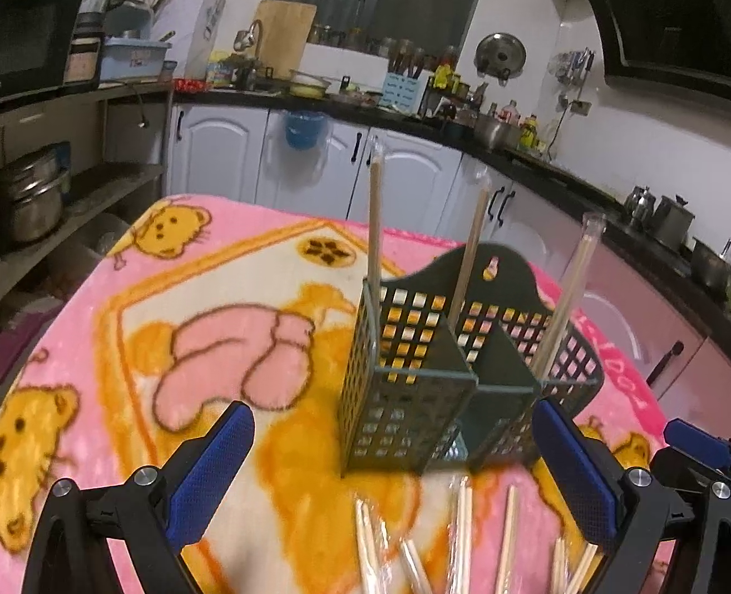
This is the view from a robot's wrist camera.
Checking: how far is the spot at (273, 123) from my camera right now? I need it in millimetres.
1209 millimetres

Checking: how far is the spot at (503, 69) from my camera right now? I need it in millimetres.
1540 millimetres

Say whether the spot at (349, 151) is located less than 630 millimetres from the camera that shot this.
No

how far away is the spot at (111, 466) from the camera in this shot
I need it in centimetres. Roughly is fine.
17 centimetres

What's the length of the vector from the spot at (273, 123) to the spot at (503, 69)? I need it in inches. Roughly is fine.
53 inches

